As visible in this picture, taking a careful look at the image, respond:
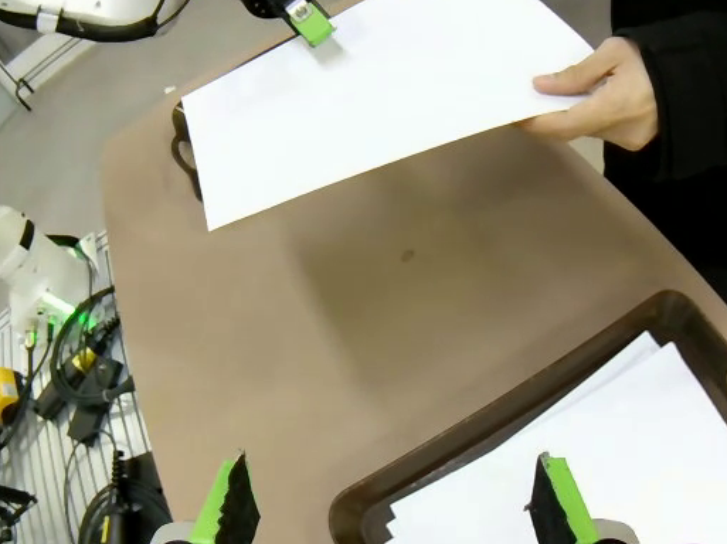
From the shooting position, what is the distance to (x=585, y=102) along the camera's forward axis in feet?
1.036

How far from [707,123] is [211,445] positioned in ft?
1.779

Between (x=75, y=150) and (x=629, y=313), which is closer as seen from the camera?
(x=629, y=313)

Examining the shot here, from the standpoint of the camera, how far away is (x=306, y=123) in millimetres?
383

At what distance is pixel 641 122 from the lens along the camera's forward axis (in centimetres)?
31.9

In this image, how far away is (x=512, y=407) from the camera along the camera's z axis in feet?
1.384

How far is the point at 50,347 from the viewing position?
0.796 meters

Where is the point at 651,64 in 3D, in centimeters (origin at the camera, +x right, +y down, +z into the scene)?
(19.9, -15.1, 30.2)

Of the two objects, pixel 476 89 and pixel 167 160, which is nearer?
pixel 476 89

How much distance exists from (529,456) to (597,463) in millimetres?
61

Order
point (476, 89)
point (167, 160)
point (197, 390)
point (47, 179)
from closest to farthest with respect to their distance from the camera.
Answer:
point (476, 89) → point (197, 390) → point (167, 160) → point (47, 179)

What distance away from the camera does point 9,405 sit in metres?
0.765

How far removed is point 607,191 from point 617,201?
1.7cm

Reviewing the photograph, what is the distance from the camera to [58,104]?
327.2 centimetres

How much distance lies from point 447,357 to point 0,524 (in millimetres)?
776

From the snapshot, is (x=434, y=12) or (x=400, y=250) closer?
(x=434, y=12)

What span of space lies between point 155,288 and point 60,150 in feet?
9.476

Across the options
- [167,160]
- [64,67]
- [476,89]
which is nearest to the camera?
[476,89]

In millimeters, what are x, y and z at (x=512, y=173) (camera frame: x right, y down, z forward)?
(171, -116, 572)

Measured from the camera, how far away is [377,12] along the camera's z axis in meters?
0.404

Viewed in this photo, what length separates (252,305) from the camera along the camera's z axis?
0.579 metres

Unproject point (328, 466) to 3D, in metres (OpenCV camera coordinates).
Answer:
(-0.035, 0.182, 0.457)

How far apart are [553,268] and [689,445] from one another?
222 mm
